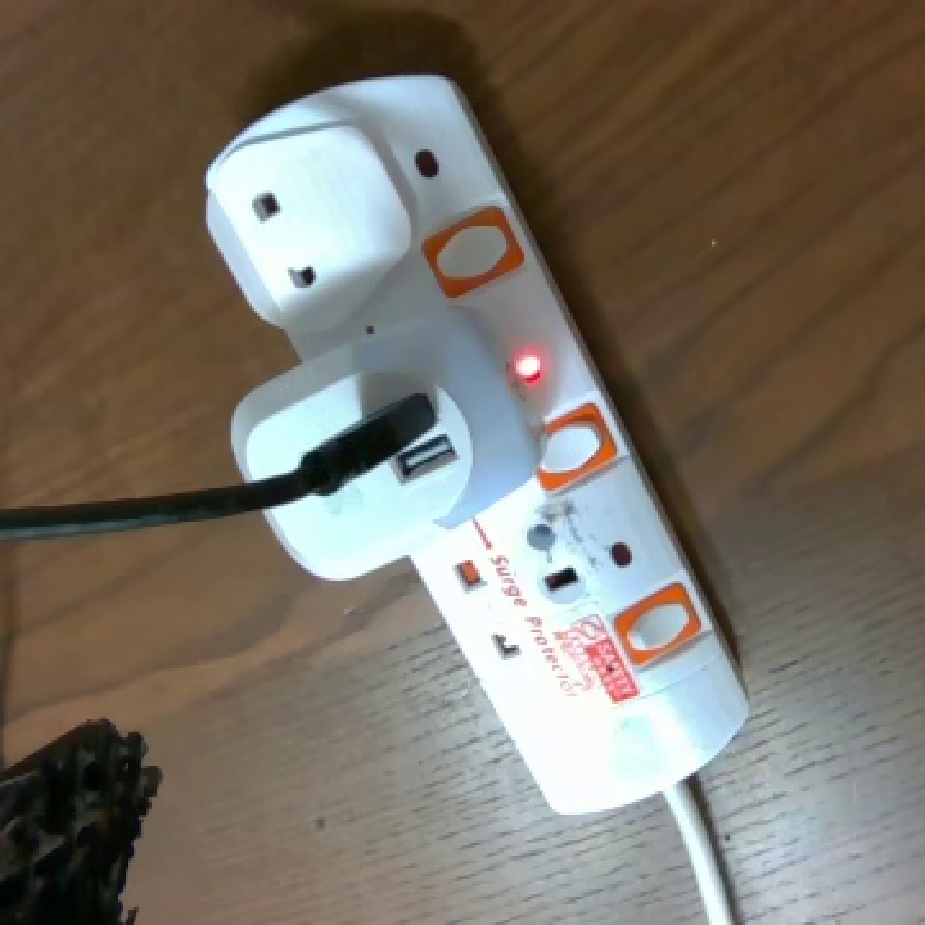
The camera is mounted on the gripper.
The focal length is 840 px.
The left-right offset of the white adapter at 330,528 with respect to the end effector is 4.4 cm to the left.
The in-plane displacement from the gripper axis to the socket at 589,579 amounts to 1.8 cm to the right and 5.0 cm down.
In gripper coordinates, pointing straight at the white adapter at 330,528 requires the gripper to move down.
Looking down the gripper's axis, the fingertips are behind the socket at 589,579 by 11.6 cm.
